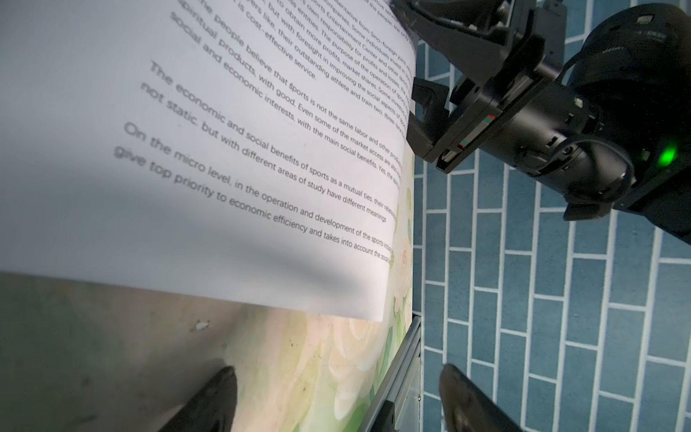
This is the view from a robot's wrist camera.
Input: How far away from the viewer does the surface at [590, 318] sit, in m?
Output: Approximately 0.341 meters
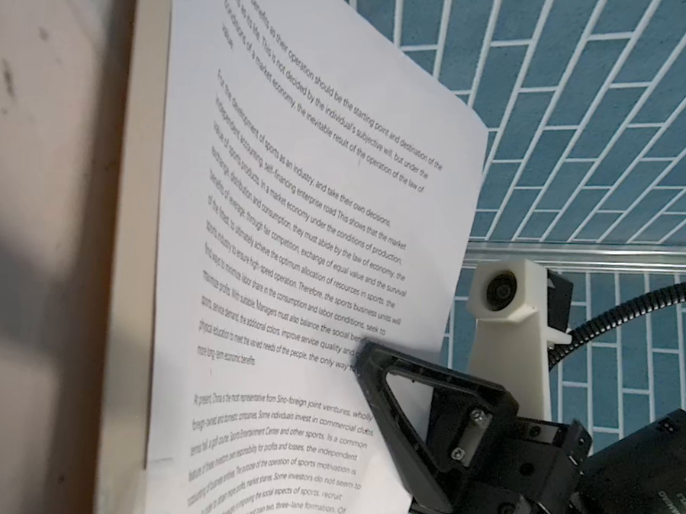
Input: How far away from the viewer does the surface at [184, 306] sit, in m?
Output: Approximately 0.122 meters
